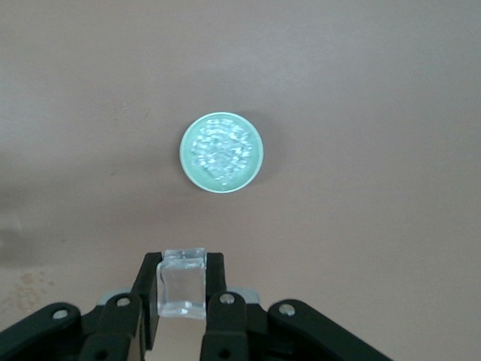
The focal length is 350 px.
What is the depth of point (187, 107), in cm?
62.3
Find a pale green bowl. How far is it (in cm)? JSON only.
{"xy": [186, 156], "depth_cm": 60.0}
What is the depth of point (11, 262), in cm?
68.0
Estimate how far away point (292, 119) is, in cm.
61.5
